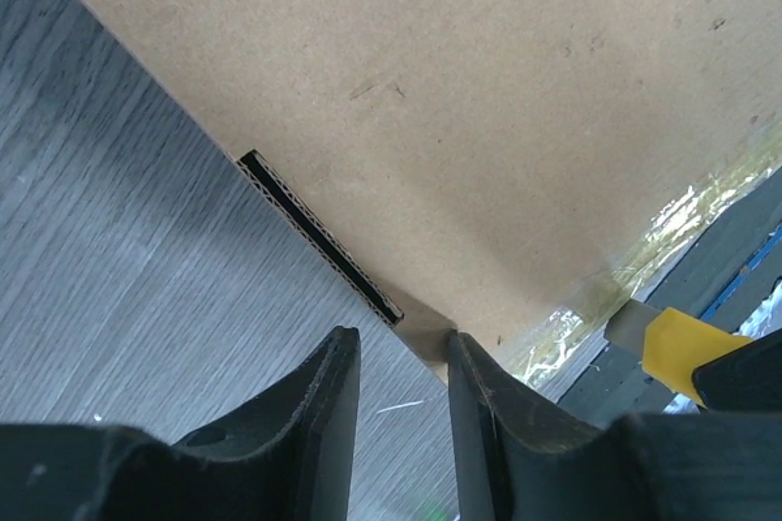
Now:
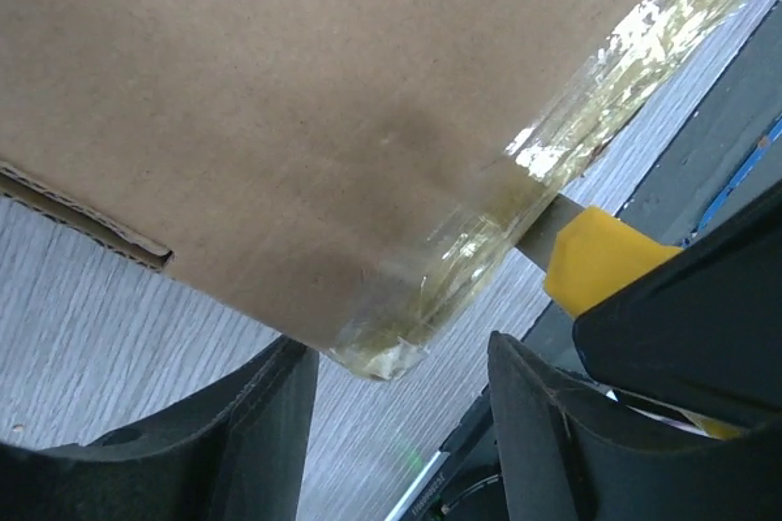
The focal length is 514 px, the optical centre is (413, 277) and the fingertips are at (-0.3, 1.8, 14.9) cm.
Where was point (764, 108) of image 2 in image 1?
[745, 245]
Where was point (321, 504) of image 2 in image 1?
out of view
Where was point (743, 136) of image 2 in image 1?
[729, 264]
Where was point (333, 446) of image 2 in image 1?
[382, 494]
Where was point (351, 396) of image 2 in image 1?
[408, 450]
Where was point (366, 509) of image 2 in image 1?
out of view
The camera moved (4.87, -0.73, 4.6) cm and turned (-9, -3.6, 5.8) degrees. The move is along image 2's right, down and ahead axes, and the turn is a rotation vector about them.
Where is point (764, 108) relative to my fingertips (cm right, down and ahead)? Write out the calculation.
Match in image 1: (745, 245)
Lens distortion: small
Corrected for the turn = (745, 245) rotated by (9, 3.6, -5.8) degrees = (794, 121)
Disparity in x = 794 - 764 = 30 px
Pixels from centre = 794 - 413 = 381 px
Depth = (focal length * move right - pixels from centre * move ahead) / disparity = (514 * 4.87 - 381 * 4.6) / 30 = (2503.18 - 1752.6) / 30 = 750.58 / 30 = 25.0 cm
Right of the camera: about 17.4 cm
Down from the camera: about -8.4 cm
Offset = (right, down, depth) - fingertips = (17.4, -8.4, 25.0) - (-0.3, 1.8, 14.9) = (17.7, -10.2, 10.1) cm
Would the fingertips close on that exact spot? no
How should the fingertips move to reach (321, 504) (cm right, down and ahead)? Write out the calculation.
Match in image 1: out of view, so can't triangulate
Depth: about 26.3 cm
Right of the camera = (x - centre x) * depth / focal length = (321 - 413) * 26.3 / 514 = -4.7 cm
Down from the camera = (y - centre y) * depth / focal length = (504 - 277) * 26.3 / 514 = 11.6 cm
Offset = (right, down, depth) - fingertips = (-4.7, 11.6, 26.3) - (-0.3, 1.8, 14.9) = (-4.4, 9.8, 11.4) cm
Would the fingertips close on that exact spot? no
